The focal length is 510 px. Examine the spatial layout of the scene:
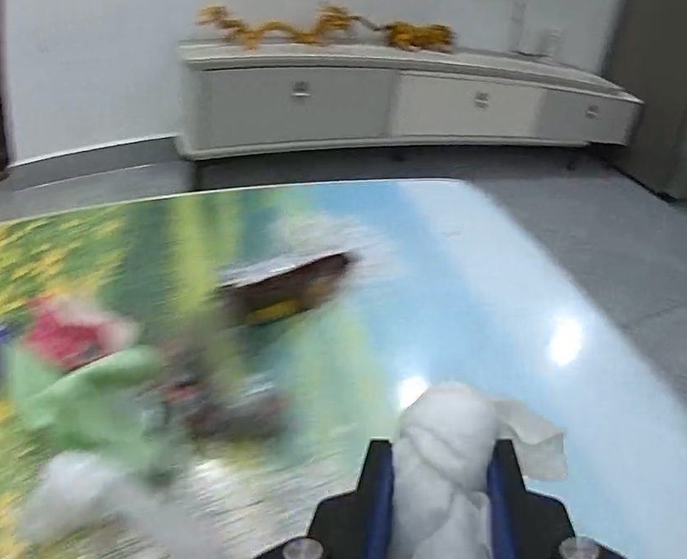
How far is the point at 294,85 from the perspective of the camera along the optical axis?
54.75 inches

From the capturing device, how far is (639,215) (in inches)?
67.43

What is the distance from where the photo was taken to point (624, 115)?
1881 mm

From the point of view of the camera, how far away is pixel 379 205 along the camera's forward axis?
47.2 centimetres

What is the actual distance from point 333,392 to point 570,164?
2.066 m

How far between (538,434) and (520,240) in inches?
13.23

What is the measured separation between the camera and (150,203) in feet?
1.468

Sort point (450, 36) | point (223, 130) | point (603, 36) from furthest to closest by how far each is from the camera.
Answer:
1. point (603, 36)
2. point (450, 36)
3. point (223, 130)

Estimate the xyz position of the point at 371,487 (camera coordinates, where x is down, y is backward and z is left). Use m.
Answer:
(0.043, -0.099, -0.005)

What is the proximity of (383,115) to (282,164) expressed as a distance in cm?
37.5

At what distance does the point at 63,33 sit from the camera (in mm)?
1281

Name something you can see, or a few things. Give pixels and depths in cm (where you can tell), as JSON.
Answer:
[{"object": "green sheet", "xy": [68, 385], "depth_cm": 21.8}, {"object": "crumpled white tissue", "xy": [450, 510], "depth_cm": 9.9}, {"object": "clear plastic wad", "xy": [68, 493]}, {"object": "dark snack bag", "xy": [292, 286], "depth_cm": 32.4}, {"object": "low white cabinet", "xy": [400, 103], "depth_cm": 154.2}]

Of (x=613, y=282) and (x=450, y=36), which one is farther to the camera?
(x=450, y=36)

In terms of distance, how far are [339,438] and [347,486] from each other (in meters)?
0.030

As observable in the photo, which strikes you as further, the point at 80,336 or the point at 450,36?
the point at 450,36

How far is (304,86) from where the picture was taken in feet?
4.601

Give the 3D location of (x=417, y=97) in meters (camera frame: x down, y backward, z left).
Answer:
(-0.586, -1.552, -0.220)

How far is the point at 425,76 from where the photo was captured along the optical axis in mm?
1514
